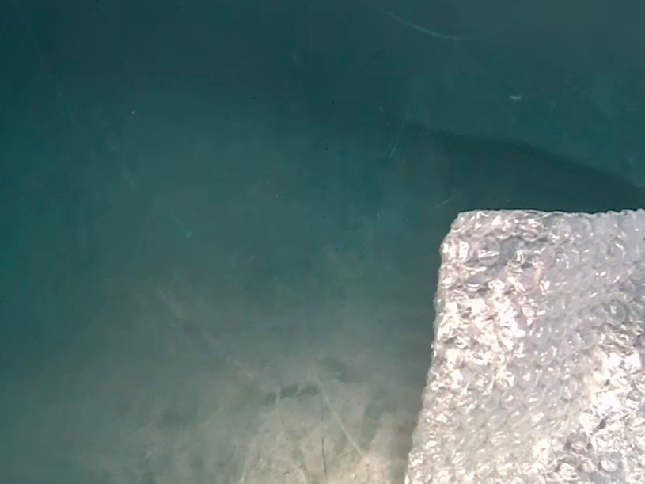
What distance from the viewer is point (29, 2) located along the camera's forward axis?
0.212 meters

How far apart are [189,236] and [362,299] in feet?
0.251

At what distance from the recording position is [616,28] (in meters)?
0.213

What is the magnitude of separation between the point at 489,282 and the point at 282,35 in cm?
12.5

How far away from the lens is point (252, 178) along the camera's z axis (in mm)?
221

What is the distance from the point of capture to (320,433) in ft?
0.779

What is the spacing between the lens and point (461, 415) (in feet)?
0.758

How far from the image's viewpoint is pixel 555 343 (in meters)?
0.217

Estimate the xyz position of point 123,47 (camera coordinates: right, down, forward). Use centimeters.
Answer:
(-7.9, -7.4, 21.4)

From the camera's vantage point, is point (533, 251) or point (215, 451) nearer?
point (533, 251)

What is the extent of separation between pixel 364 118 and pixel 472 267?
7.2 centimetres

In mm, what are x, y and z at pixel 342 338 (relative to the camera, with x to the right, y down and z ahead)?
(9, 38, 231)

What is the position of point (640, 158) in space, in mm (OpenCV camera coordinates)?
(138, -34, 220)

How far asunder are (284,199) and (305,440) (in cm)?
9.9

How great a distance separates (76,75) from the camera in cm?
21.6

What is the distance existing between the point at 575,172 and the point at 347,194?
0.324ft

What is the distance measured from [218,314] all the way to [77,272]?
5.9cm

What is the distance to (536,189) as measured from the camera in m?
0.222

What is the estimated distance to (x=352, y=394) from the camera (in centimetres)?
23.5
